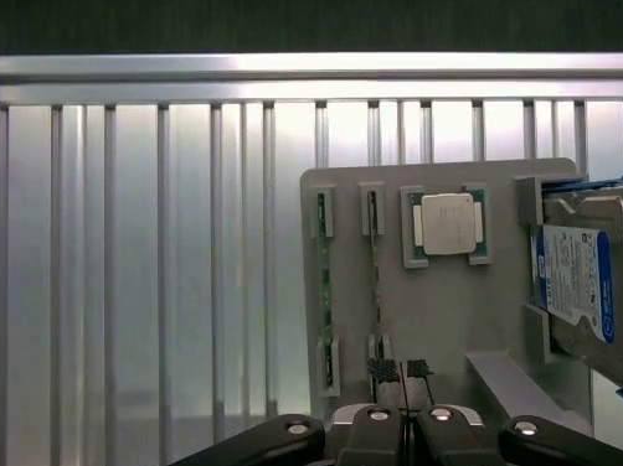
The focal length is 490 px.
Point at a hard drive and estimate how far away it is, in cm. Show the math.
Pixel: (616, 293)
Edge pixels: (608, 187), (620, 388)
Apparent size = √((620 − 608)² + (388 − 187)²) = 201 px
Physical size ≈ 10.1 cm
Distance = focal length × physical size ÷ apparent size = 490 × 10.1 ÷ 201 = 24.6 cm
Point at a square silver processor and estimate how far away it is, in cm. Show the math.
Pixel: (449, 227)
Edge pixels: (449, 193), (449, 254)
Apparent size = 254 − 193 = 61 px
Physical size ≈ 4.3 cm
Distance = focal length × physical size ÷ apparent size = 490 × 4.3 ÷ 61 = 34.5 cm
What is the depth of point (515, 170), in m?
0.367
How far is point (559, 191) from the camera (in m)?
0.319
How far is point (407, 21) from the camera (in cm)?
124.5
